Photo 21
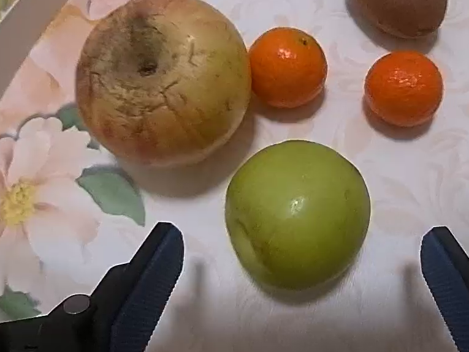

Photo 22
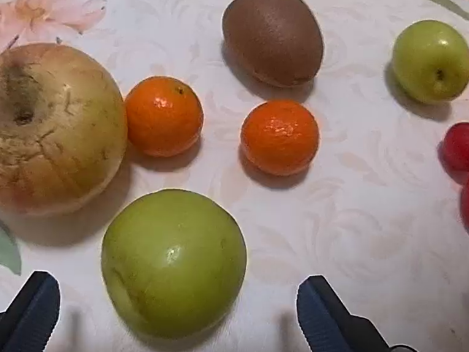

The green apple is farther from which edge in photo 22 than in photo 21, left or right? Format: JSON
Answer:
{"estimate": "right"}
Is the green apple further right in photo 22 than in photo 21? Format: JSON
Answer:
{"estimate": "no"}
